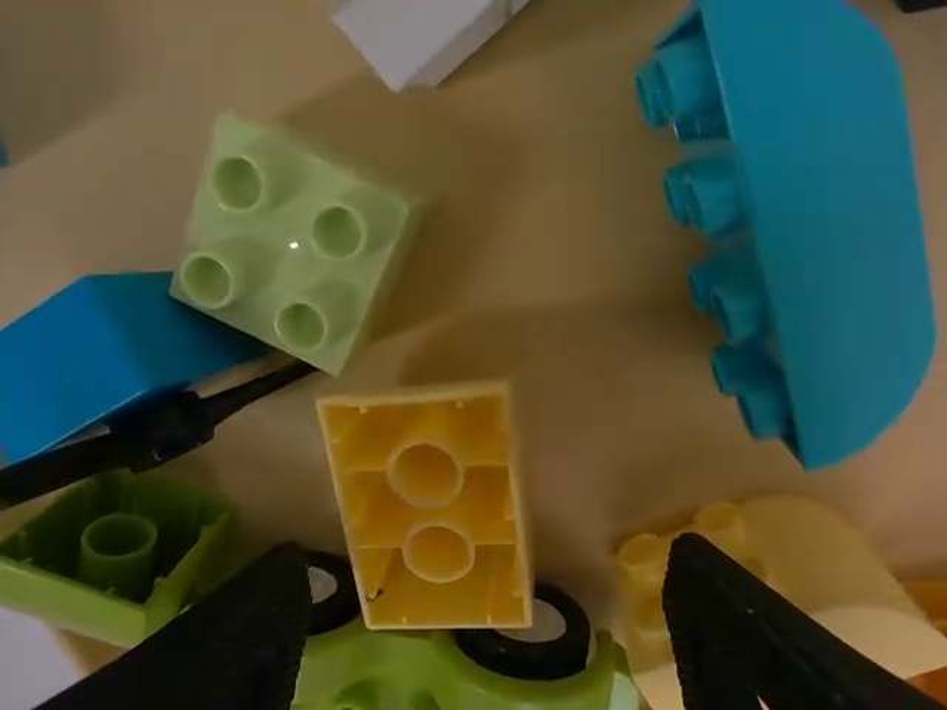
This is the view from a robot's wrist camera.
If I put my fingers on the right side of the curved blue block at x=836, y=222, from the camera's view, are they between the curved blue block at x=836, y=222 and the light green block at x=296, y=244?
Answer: no
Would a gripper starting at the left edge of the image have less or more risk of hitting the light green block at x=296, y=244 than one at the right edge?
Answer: more
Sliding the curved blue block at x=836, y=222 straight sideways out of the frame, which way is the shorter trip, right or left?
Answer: right
